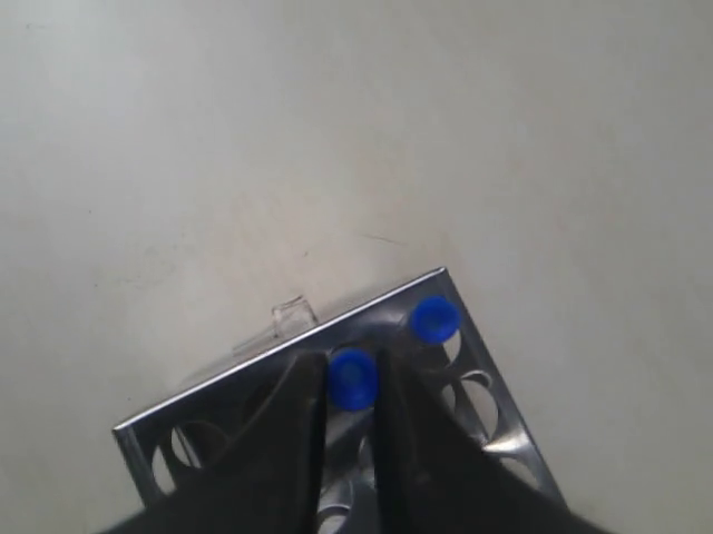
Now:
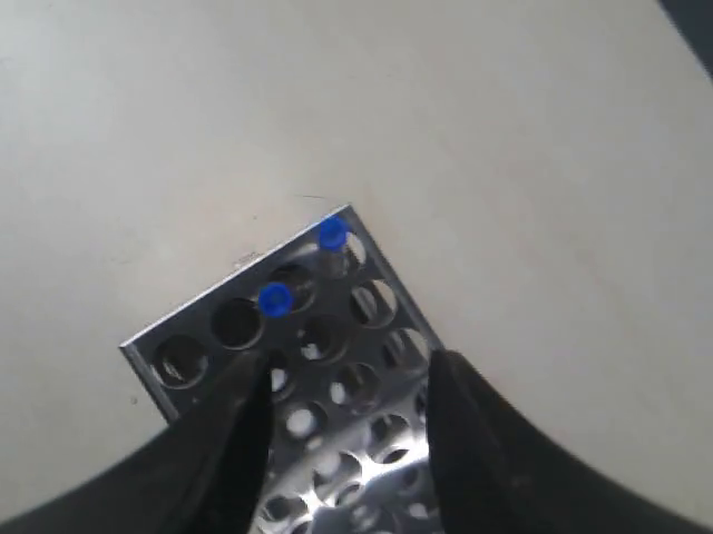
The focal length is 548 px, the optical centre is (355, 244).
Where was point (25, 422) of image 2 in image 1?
out of view
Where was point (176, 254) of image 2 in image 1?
[206, 286]
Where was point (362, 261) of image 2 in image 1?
[456, 351]
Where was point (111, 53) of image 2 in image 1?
[169, 34]
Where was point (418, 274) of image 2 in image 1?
[497, 354]
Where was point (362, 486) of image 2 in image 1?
out of view
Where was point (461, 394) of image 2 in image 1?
on the gripper
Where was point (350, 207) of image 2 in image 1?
[446, 272]
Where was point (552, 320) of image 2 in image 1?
[655, 438]
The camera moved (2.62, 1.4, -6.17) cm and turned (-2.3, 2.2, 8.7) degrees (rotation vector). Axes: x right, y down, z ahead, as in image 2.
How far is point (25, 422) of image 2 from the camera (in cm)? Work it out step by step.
In image 1: out of view, so can't triangulate
Depth: about 27.8 cm
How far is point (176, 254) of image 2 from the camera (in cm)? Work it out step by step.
In image 1: (206, 286)
Lens distortion: small
With the camera's turn undone = (206, 286) rotated by (2.3, -2.2, -8.7) degrees = (190, 288)
Disparity in y = 288 - 254 = 34 px
Pixels from centre = 288 - 244 = 44 px
Depth = (focal length * move down - pixels from centre * move ahead) / disparity = (548 * 1.4 - 44 * (-6.17)) / 34 = (767.2 - (-271.48)) / 34 = 1038.68 / 34 = 30.5 cm
